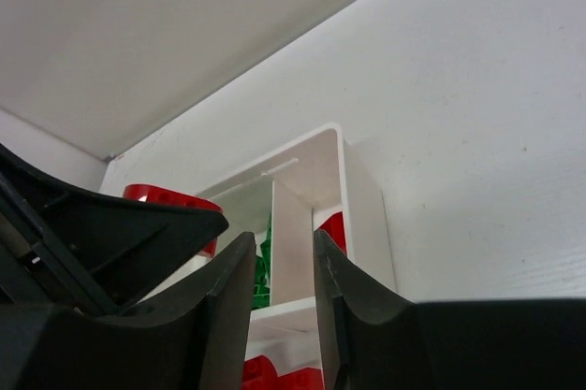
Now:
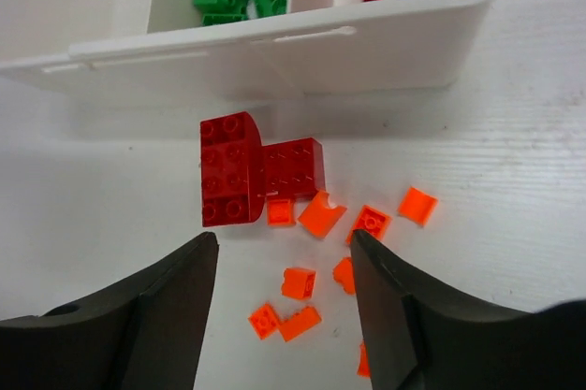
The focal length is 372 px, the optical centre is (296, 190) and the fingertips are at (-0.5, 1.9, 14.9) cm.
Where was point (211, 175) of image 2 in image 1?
out of view
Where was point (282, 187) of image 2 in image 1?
out of view
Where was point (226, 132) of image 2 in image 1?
[249, 372]
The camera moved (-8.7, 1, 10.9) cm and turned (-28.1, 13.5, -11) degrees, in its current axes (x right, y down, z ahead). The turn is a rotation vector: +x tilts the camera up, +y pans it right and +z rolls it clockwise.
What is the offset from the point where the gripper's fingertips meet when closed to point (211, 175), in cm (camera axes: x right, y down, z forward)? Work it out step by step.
In image 1: out of view, so can't triangulate
Estimated depth ~ 21.1 cm
Right of the camera = (x - centre x) * depth / focal length = (211 - 296) * 21.1 / 372 = -4.8 cm
Down from the camera = (y - centre y) * depth / focal length = (175 - 190) * 21.1 / 372 = -0.9 cm
From the fingertips = (right, down, depth) - fingertips = (-4.8, -0.9, 21.1) - (-0.5, 1.9, 14.9) = (-4.3, -2.8, 6.2) cm
If I closed now, would that point be between the fingertips? no
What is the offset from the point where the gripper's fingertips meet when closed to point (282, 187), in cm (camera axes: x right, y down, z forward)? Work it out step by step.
In image 1: out of view, so can't triangulate
Estimated depth ~ 21.6 cm
Right of the camera = (x - centre x) * depth / focal length = (282 - 296) * 21.6 / 372 = -0.8 cm
Down from the camera = (y - centre y) * depth / focal length = (187 - 190) * 21.6 / 372 = -0.2 cm
From the fingertips = (right, down, depth) - fingertips = (-0.8, -0.2, 21.6) - (-0.5, 1.9, 14.9) = (-0.3, -2.1, 6.7) cm
If I closed now, would that point be between the fingertips? no
